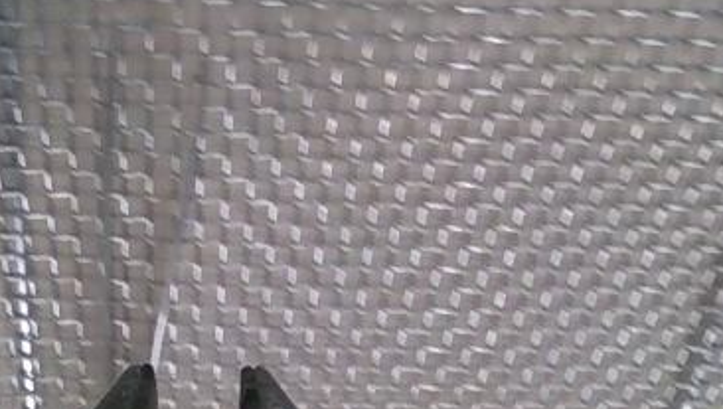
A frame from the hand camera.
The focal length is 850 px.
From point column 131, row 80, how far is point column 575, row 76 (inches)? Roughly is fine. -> Just about 3 in.
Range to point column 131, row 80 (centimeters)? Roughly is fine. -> Roughly 16 cm from the viewpoint.
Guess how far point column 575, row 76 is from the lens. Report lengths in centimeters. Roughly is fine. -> Its depth is about 18 cm.
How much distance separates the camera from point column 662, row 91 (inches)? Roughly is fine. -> That's 7 in.
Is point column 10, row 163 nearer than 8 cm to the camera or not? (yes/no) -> no
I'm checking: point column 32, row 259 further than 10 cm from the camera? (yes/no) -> yes
